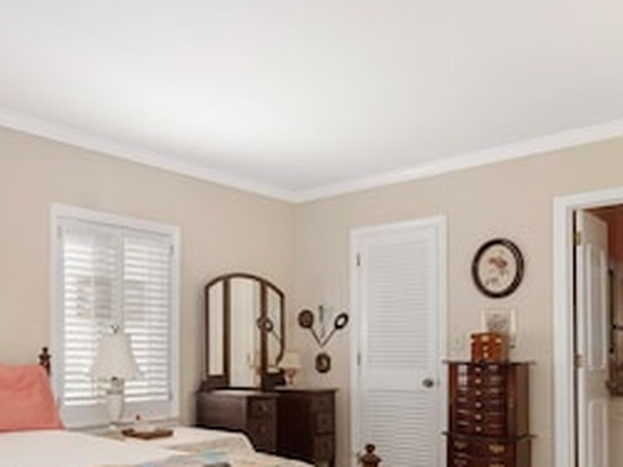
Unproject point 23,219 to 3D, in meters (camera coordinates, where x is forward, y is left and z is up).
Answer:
(3.91, 1.75, 0.10)

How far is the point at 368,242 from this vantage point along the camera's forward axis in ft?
19.3

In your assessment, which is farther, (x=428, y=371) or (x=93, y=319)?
(x=428, y=371)

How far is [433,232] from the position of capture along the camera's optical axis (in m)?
5.60

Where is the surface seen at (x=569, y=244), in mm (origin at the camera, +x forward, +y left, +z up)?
(5132, -1623, -123)

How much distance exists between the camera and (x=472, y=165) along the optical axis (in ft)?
18.0

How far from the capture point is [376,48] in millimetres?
3566

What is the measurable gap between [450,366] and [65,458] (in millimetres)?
3253

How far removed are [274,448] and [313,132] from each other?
2.27m

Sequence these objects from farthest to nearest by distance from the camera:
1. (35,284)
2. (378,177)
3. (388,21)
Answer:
(378,177), (35,284), (388,21)

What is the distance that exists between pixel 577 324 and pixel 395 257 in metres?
1.33

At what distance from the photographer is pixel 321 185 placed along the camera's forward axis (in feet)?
20.0

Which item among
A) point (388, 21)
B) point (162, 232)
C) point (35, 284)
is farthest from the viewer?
point (162, 232)

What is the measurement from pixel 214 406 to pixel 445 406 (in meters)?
1.73

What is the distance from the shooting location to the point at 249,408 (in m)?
4.70

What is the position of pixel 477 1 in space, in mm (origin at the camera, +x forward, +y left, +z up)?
(3209, -614, 915)

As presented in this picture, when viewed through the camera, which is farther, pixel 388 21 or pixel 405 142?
pixel 405 142

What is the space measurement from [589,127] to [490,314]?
1.33 m

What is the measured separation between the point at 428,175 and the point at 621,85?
1.56 m

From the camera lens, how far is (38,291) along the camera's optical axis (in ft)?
12.9

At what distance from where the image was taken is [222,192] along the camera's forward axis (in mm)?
5546

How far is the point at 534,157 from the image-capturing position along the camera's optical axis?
5300mm

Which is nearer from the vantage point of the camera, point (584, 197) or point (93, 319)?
point (93, 319)
